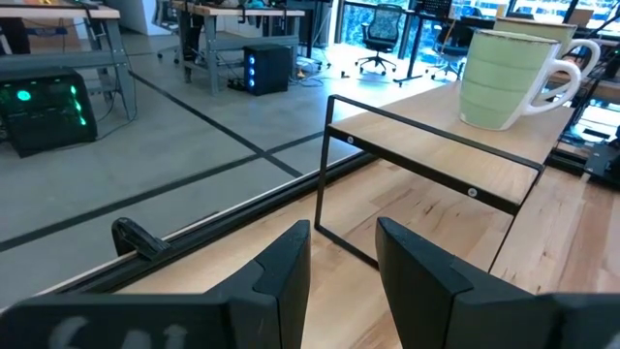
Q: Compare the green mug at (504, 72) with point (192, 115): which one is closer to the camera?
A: the green mug at (504, 72)
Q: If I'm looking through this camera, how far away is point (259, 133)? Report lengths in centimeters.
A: 279.7 cm
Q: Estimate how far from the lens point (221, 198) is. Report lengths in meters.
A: 1.911 m
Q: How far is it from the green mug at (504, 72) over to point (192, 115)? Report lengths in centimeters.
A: 303.7 cm
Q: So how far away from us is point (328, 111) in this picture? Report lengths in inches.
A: 13.6 in
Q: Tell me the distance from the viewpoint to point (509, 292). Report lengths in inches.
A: 2.3 in
